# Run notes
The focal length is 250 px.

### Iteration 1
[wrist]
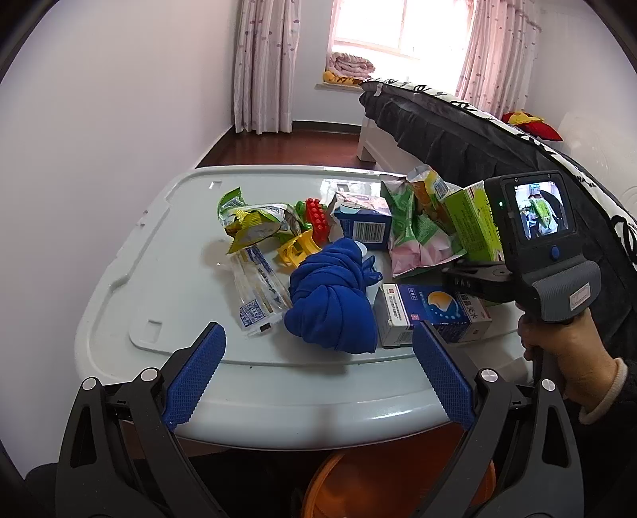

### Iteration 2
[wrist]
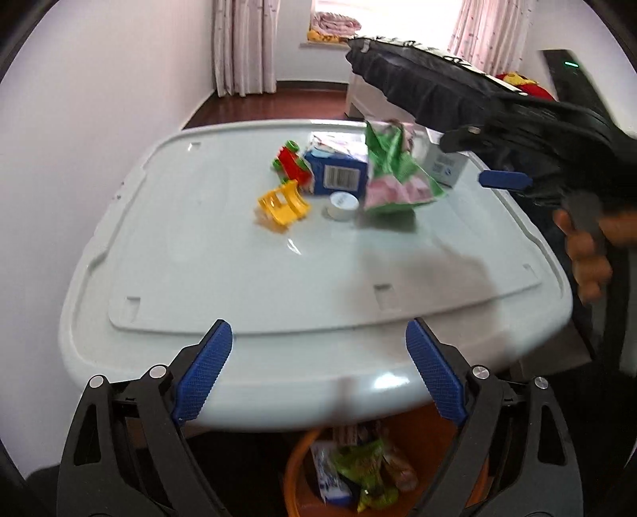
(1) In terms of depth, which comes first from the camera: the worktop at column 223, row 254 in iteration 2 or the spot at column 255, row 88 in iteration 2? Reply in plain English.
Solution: The worktop at column 223, row 254 in iteration 2 is in front.
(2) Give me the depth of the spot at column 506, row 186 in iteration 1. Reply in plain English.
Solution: Somewhere near 5.6 inches.
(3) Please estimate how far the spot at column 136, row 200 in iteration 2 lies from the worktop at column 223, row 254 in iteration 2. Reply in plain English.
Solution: 7.0 inches
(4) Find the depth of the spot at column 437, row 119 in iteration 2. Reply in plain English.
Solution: It's about 21.5 inches away.
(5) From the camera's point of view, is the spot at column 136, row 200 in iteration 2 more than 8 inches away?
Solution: yep
